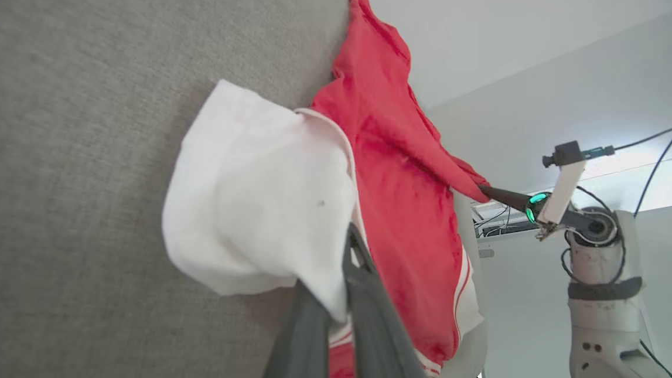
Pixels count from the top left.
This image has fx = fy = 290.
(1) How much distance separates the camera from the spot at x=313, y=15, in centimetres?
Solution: 22.8 centimetres
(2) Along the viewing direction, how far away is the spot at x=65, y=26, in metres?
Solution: 0.101 metres
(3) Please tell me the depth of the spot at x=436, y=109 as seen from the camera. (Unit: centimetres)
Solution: 84.9 centimetres
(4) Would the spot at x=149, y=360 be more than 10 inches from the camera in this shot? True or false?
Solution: false
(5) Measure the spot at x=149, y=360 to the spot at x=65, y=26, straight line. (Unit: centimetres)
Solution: 12.9 centimetres
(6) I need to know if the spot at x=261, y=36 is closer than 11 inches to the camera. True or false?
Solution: true
